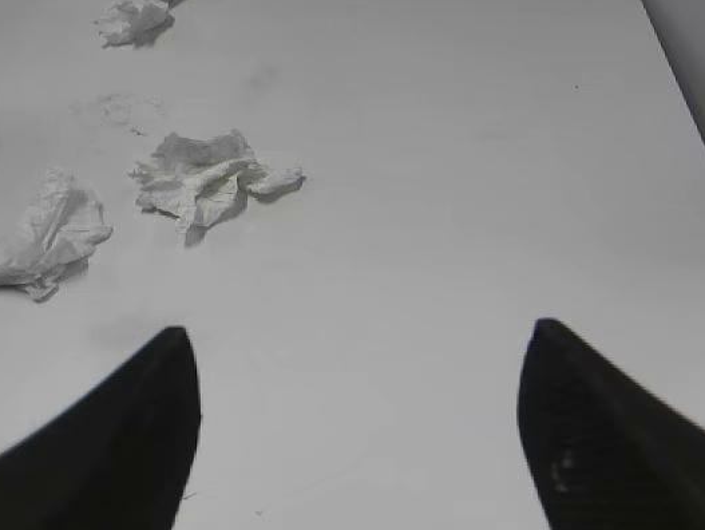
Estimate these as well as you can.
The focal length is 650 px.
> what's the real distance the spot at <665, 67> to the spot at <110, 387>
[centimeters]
52.2 centimeters
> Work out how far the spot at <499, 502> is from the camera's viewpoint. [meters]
0.309 meters
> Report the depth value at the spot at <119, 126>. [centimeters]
44.0 centimeters
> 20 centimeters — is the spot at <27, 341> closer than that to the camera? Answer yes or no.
no
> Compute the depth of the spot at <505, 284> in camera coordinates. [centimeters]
38.0 centimeters
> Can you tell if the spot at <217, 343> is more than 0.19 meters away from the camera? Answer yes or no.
yes
